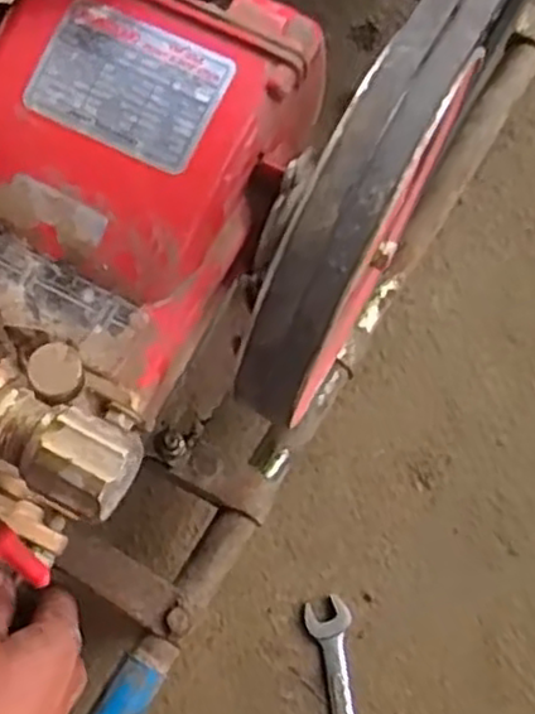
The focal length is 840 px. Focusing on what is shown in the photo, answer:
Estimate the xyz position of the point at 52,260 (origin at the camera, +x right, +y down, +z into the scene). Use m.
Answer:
(-0.097, -0.043, 0.376)

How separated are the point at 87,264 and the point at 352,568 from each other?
0.300 m

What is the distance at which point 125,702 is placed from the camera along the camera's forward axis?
17.84 inches

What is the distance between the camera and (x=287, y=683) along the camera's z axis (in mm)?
539

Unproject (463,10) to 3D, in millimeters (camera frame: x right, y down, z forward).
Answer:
(72, -130, 349)

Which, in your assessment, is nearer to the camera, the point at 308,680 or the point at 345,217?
the point at 345,217

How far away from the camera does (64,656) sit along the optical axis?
1.410 ft

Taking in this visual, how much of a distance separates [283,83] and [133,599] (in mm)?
282

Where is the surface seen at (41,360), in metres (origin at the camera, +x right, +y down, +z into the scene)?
(-0.092, 0.001, 0.336)

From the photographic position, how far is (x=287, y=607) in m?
0.555

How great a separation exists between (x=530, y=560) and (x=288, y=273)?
345 mm

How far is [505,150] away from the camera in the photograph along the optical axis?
2.201 ft

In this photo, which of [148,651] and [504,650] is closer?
[148,651]

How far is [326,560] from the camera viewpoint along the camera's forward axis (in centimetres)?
56.7

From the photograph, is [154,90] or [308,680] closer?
[154,90]

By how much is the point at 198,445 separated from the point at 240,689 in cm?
17.1

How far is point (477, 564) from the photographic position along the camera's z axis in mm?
572

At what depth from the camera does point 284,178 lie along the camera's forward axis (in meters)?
0.379

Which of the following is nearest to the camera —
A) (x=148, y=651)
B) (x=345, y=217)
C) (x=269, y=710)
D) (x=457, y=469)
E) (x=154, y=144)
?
(x=345, y=217)

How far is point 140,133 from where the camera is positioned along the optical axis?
0.372 meters

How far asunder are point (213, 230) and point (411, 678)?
33.5 cm

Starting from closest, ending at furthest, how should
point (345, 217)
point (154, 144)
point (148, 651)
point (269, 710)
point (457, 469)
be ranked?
point (345, 217) → point (154, 144) → point (148, 651) → point (269, 710) → point (457, 469)

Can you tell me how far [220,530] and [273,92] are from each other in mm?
243
